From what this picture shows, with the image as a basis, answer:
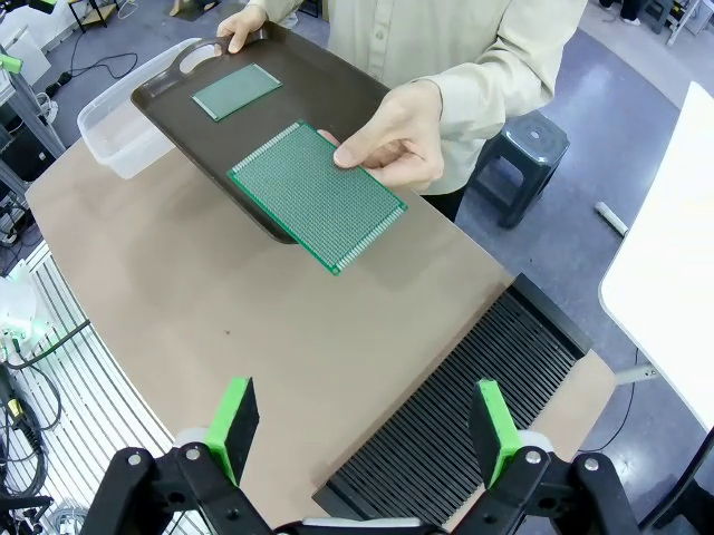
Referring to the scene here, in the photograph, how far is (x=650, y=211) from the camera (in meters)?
0.740

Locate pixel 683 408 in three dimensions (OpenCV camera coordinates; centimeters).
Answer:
(154.5, 62.5, 136.4)

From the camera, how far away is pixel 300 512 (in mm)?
530

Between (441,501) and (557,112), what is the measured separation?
2.143 meters

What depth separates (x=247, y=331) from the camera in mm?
620

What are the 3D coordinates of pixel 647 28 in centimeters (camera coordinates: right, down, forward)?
(264.2, -226.2, 240.8)

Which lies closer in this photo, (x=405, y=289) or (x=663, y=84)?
(x=405, y=289)

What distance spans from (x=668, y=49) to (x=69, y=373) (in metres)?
4.383

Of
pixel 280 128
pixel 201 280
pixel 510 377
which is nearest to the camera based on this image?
pixel 280 128

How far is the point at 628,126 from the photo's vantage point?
195.7 cm

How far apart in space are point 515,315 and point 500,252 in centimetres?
106.5

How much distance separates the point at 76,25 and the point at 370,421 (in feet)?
11.060

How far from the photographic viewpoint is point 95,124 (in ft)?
2.209

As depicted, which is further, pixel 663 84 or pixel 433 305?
pixel 663 84

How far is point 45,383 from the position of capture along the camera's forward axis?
0.685m

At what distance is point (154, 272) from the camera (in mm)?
645

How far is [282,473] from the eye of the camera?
0.550 m

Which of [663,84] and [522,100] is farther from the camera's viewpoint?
[663,84]

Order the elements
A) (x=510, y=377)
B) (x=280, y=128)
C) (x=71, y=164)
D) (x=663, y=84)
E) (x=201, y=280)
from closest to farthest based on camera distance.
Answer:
(x=280, y=128)
(x=510, y=377)
(x=201, y=280)
(x=71, y=164)
(x=663, y=84)

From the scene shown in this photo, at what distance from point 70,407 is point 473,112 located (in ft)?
3.027

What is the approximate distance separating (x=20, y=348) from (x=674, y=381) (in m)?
1.430

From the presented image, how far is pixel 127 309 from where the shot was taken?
0.621 metres

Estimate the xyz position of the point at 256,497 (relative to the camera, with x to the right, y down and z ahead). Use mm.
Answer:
(-155, 339, 536)
